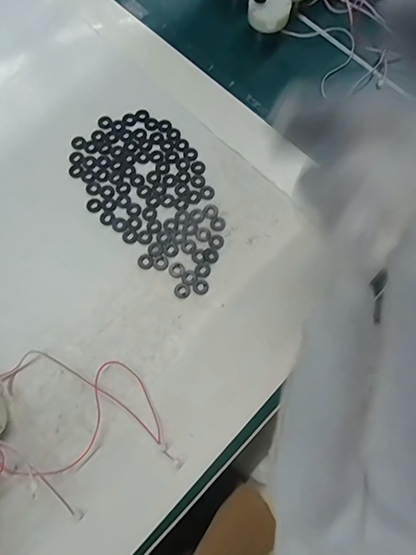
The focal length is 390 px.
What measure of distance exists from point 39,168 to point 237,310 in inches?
6.98

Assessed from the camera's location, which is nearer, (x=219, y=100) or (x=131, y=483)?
(x=131, y=483)

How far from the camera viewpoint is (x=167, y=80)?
0.994 feet

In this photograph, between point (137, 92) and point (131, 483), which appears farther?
point (137, 92)

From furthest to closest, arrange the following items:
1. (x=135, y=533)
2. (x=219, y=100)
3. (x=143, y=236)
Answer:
(x=219, y=100)
(x=143, y=236)
(x=135, y=533)

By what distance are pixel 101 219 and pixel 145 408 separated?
0.430 ft

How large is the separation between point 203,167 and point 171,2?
15.8 cm

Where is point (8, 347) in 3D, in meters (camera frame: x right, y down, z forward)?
(-0.127, 0.044, 0.247)

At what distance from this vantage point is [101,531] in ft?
0.734

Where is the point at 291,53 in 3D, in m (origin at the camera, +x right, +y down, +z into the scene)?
(0.067, -0.182, 0.314)

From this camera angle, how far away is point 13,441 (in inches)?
9.09

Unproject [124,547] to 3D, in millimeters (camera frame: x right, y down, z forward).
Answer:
(-48, 156, 223)

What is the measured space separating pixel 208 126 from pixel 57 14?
0.161 m

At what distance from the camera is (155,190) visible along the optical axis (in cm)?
27.9

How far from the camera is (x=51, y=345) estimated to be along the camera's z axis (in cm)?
25.0

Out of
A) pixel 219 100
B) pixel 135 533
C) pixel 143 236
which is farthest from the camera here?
pixel 219 100

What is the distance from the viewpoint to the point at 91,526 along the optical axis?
0.736 ft

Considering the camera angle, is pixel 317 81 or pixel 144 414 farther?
pixel 317 81

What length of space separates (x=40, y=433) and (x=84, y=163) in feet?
0.608

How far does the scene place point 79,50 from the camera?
0.311 metres

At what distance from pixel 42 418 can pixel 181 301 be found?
0.112 metres

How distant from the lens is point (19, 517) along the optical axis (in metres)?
0.225

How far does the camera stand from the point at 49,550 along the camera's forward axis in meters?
0.219
